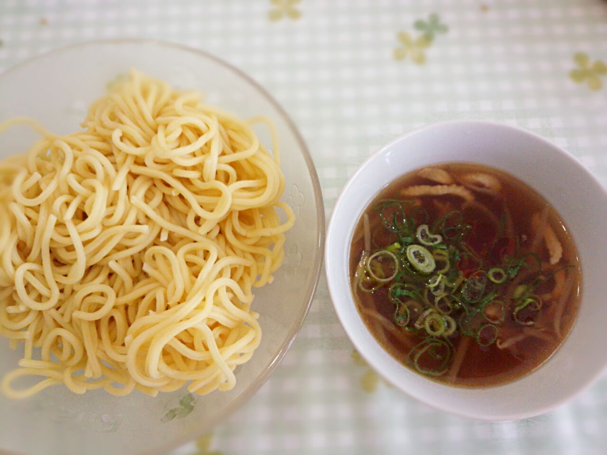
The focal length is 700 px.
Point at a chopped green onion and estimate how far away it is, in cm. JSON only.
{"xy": [433, 353], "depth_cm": 30.0}
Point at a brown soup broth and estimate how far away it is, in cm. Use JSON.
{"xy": [478, 252], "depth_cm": 31.5}
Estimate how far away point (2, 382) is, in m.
0.304
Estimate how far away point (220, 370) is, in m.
0.299
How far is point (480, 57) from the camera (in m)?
0.378
